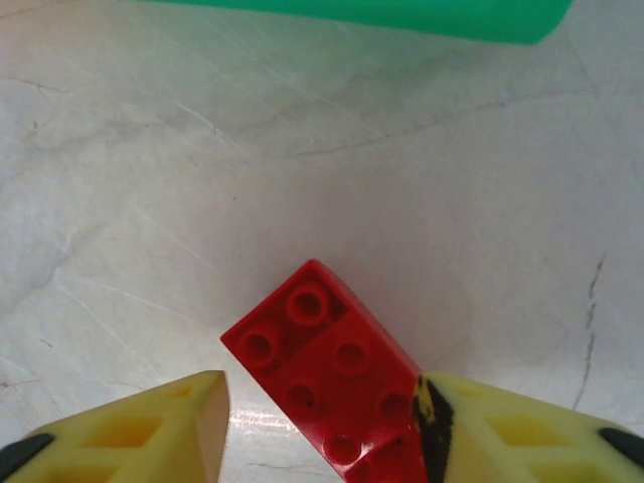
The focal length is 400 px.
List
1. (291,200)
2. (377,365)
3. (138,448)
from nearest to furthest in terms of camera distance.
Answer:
(138,448) → (377,365) → (291,200)

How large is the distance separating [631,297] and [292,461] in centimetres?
10.9

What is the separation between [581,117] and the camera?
0.102 metres

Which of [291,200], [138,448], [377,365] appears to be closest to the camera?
[138,448]

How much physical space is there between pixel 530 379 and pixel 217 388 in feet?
0.286

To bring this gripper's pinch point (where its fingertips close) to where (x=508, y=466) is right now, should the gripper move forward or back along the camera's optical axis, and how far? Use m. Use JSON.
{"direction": "back", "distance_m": 0.038}

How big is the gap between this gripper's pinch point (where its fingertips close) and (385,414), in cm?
1.6

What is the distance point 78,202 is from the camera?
12.3cm

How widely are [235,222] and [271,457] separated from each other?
0.075 meters

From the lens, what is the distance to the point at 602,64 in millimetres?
100

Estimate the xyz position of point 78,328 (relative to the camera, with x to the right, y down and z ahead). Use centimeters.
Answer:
(-7.8, 2.8, 12.9)

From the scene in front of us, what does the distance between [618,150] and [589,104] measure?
0.014m

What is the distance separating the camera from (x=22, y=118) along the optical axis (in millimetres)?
122

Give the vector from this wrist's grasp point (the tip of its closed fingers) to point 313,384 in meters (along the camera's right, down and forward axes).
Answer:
(-0.002, -0.001, 0.002)

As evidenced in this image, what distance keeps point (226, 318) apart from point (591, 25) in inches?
4.99

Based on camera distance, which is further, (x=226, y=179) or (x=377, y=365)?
(x=226, y=179)

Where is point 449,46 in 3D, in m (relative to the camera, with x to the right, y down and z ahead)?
(0.035, -0.052, 0.104)

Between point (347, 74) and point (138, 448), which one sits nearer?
point (138, 448)

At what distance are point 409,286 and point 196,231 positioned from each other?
65 mm

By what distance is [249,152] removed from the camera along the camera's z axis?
0.376 feet

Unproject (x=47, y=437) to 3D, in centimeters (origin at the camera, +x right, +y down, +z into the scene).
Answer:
(-4.3, 3.1, 6.3)

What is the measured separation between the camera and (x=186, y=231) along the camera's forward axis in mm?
120

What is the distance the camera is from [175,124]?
116 millimetres

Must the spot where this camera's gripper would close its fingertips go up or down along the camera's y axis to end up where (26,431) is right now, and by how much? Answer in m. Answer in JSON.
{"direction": "down", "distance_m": 0.030}

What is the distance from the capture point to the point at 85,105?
0.391 feet

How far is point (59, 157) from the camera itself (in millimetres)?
122
